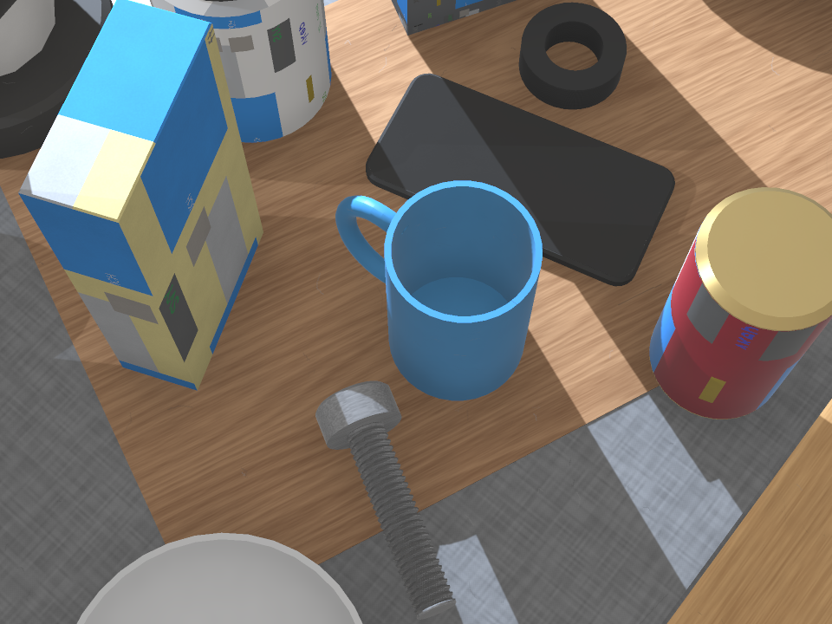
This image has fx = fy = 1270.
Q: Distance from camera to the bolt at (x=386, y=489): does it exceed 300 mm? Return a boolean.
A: True
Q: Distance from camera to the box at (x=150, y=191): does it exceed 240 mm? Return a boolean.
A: True
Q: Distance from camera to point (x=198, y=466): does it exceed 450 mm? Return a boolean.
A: True
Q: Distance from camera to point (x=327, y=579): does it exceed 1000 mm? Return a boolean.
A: False
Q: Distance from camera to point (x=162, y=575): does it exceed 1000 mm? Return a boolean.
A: False
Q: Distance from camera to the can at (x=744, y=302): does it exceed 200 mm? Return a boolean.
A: True
